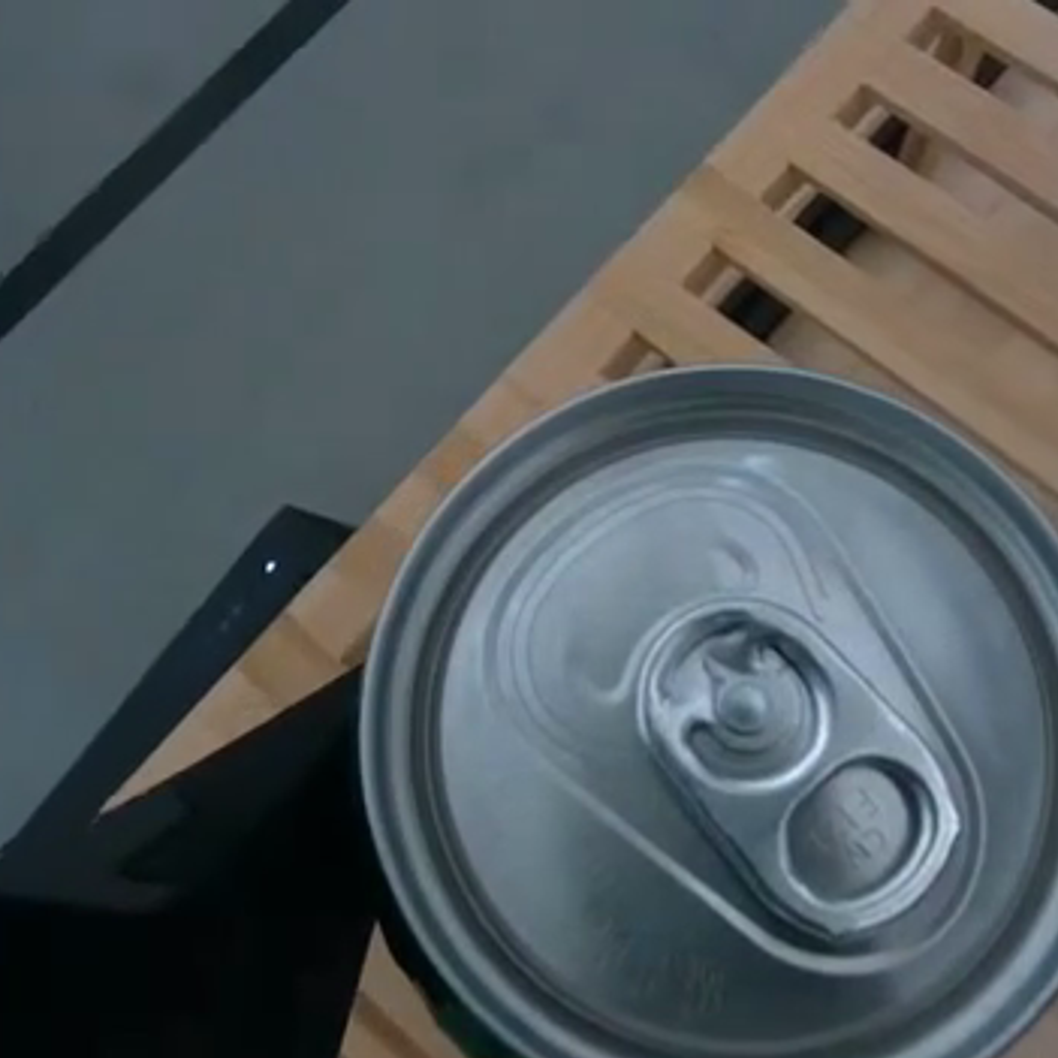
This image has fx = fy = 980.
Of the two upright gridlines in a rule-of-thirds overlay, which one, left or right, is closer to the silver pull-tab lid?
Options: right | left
right
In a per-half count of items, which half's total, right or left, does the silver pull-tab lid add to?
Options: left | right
right
